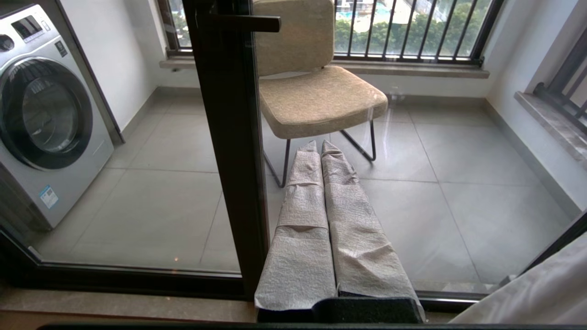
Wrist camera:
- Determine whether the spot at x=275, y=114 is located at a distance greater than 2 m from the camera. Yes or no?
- no
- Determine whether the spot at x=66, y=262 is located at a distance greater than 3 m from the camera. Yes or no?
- no
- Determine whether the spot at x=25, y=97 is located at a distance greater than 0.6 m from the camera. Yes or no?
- yes
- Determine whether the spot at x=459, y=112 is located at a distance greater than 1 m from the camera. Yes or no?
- yes
